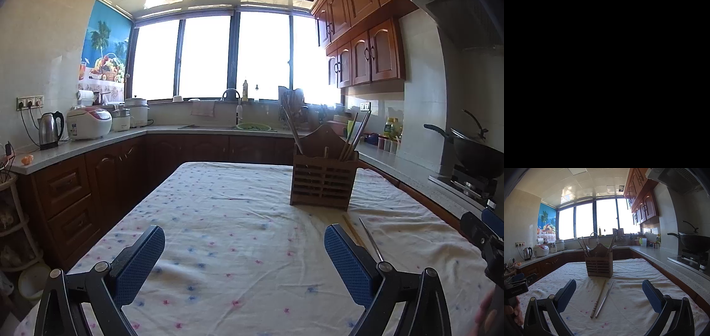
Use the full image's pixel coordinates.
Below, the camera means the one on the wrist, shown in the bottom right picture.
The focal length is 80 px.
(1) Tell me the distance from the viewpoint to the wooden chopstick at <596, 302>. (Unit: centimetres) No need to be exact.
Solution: 23 centimetres
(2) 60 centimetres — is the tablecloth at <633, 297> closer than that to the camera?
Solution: yes
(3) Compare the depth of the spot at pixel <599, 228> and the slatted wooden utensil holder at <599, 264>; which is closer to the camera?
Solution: the slatted wooden utensil holder at <599, 264>
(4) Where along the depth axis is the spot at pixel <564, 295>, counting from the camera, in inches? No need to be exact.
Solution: 3 inches
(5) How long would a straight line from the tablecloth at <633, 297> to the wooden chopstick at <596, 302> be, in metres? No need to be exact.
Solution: 0.13 metres
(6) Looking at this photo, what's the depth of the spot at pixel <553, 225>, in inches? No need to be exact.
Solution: 77 inches
